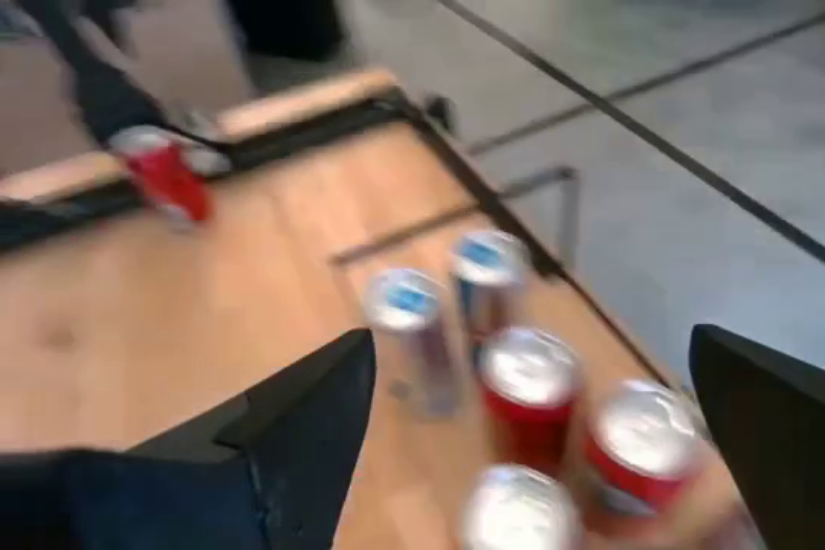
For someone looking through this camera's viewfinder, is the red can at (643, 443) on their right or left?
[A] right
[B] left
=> [A] right
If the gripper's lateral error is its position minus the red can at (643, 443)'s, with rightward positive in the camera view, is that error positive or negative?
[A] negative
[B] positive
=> [A] negative
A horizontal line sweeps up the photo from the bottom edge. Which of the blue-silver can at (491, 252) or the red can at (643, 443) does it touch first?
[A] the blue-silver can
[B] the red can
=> [B] the red can
